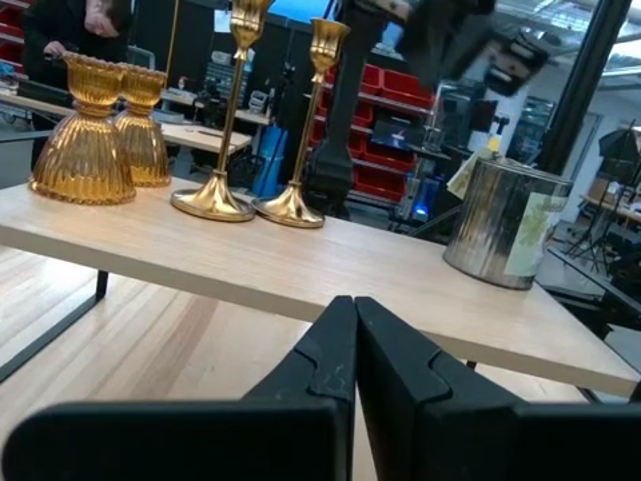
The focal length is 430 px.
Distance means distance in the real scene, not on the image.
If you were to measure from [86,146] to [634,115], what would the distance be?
550.1 centimetres

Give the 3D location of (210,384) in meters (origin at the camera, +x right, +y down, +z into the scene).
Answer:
(-0.095, 0.124, 0.370)

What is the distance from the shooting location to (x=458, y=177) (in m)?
0.411

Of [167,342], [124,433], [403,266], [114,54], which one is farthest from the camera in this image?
[114,54]

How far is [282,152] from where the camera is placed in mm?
4844

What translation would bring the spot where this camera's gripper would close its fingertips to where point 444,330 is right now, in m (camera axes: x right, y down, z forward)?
(0.060, 0.031, 0.134)

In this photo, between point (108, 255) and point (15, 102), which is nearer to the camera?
point (108, 255)

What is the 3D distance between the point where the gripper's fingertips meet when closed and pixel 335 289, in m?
0.150

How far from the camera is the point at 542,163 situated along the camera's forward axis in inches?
28.22

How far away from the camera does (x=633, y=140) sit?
174.80 inches

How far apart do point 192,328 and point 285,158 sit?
4580 mm

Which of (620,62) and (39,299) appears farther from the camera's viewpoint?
(620,62)

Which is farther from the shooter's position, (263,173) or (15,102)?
(263,173)

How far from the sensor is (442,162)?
4285 mm

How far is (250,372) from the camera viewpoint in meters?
0.400

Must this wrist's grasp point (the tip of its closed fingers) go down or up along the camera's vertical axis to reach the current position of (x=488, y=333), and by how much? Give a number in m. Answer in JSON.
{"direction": "down", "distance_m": 0.035}

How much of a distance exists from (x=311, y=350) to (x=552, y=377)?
0.221 meters

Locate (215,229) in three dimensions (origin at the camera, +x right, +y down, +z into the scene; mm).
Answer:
(-75, -8, 307)

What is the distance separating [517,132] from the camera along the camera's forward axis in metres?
4.132

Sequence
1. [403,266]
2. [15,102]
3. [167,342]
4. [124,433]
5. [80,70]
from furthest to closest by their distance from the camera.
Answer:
[15,102], [167,342], [403,266], [80,70], [124,433]

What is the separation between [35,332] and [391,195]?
4684 millimetres

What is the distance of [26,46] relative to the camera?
2.502m

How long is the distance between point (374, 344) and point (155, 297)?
1.487 feet

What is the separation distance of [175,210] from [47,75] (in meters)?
2.769

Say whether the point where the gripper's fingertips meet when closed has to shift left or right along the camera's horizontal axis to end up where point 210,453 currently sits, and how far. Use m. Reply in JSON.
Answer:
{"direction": "left", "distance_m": 0.018}

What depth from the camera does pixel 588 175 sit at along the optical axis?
4.742 meters

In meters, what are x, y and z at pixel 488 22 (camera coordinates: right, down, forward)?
(0.140, -0.183, 0.363)
